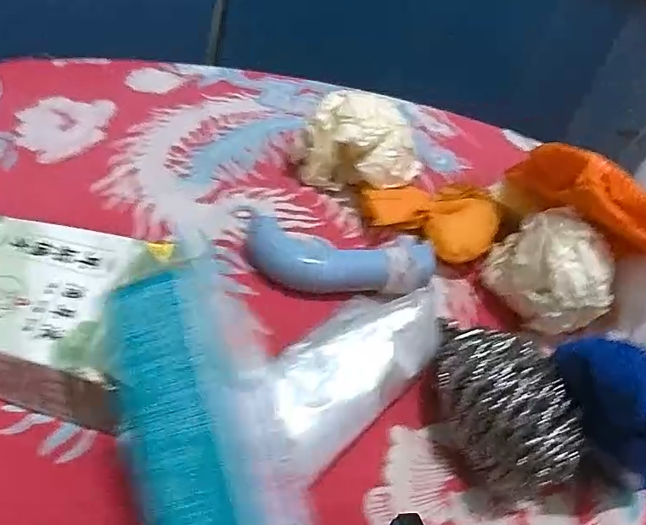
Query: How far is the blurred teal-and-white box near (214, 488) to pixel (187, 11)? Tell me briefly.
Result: Approximately 0.523 meters.
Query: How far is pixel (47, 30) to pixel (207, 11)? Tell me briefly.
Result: Approximately 0.165 meters.
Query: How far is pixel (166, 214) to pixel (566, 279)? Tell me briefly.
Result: Approximately 0.168 meters.
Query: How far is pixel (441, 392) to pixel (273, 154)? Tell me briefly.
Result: Approximately 0.163 meters.
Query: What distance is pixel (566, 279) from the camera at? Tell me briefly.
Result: Pixel (566, 279) sits about 0.195 meters away.
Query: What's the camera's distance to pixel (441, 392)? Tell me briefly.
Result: 0.162 meters from the camera.
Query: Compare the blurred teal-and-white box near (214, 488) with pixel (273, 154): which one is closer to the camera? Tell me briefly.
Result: The blurred teal-and-white box near (214, 488) is nearer the lens.
